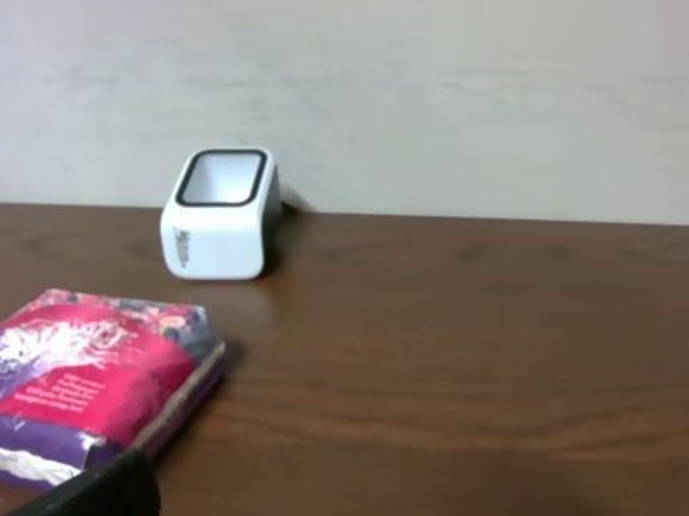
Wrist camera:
Plotting raw top-origin pixel (x, y) centers on a standard y-up chart, which point sits nearer the chart's top, the red-and-blue packet at pixel 79,384 or the white barcode scanner? Answer: the red-and-blue packet
Would a line sliding down from the top of the photo reach the white barcode scanner before the red-and-blue packet at pixel 79,384? Answer: yes
To slide the white barcode scanner away from the centre of the photo, which side of it should you push on, left or right? Answer: right
If you swept your gaze across the photo from one side edge to the other, which edge, left or right, should you start from to reach the white barcode scanner as early as possible? Answer: left
With a depth crop keeping only points closer than some threshold, which of the white barcode scanner or the red-and-blue packet at pixel 79,384 could be kept while the other is removed? Answer: the red-and-blue packet
